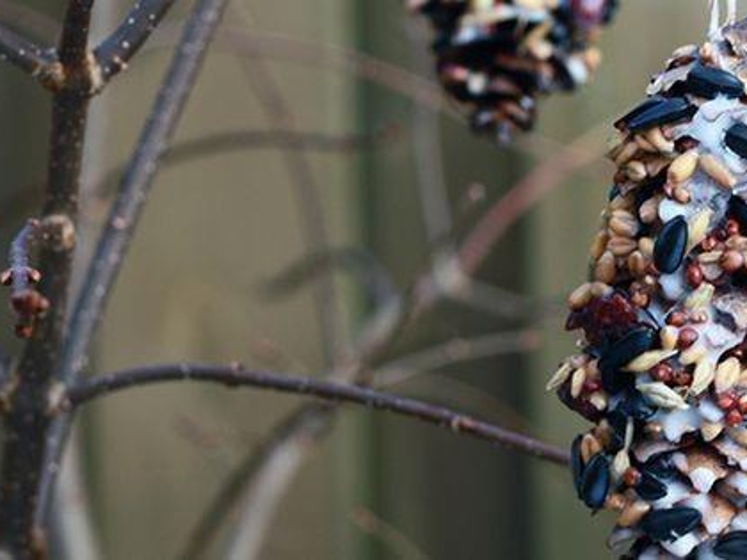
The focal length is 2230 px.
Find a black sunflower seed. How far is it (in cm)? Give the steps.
Position in the image: (657, 112)
Edges: (618, 123), (694, 105)
Span in pixels = √((694 - 618)² + (123 - 105)²) = 78 px
Actual span ≈ 1.1 cm
Depth = focal length · actual span / span in pixels = 2230 · 1.1 / 78 = 31.4 cm
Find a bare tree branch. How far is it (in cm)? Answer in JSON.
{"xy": [417, 413], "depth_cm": 35.9}
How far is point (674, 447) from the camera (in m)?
0.324
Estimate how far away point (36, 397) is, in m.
0.376
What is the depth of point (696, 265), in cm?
31.9
